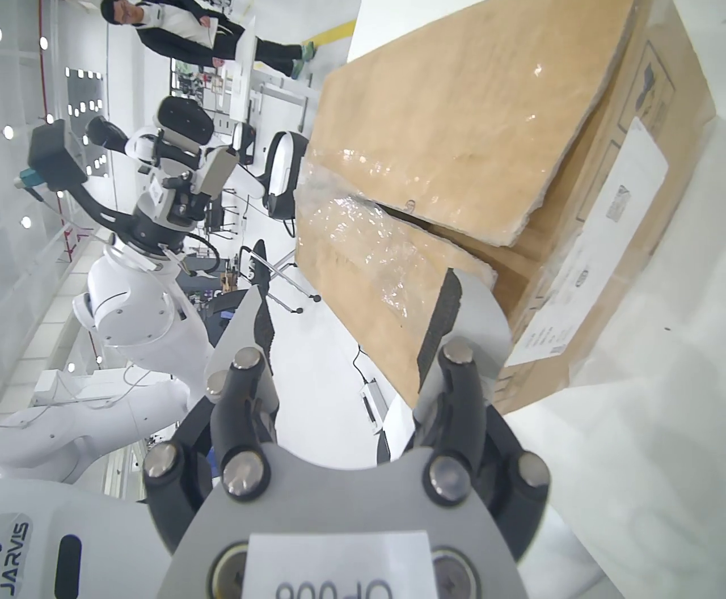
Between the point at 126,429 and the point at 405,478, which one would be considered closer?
the point at 405,478

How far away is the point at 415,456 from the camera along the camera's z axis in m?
0.060

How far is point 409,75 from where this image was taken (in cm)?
17.4

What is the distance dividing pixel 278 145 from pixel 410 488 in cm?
237.6

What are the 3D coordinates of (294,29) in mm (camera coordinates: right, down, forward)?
(-619, -2724, 2655)

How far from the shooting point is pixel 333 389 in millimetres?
2044

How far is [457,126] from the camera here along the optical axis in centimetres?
14.0

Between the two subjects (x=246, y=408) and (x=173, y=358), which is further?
(x=173, y=358)

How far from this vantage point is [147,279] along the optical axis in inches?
12.21

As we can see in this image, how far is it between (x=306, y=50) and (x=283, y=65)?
24.1 cm

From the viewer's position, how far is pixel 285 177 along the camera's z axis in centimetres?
201.3

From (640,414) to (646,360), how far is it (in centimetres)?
4.3

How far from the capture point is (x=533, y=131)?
10.6 cm

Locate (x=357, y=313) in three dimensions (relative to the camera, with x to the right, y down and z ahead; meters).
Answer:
(0.002, 0.019, 0.240)

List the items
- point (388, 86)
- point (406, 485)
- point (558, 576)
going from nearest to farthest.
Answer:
point (406, 485) → point (388, 86) → point (558, 576)

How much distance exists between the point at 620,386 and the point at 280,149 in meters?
2.296

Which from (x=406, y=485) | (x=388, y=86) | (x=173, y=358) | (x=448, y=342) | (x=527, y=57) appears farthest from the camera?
(x=173, y=358)

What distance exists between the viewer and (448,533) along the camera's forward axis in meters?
0.051

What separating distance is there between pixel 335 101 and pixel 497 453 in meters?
0.314

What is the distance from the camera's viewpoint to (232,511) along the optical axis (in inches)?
2.11

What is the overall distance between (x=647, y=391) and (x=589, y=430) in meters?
0.060

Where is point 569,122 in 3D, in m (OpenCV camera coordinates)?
(0.080, -0.064, 0.095)

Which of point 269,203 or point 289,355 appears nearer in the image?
point 269,203
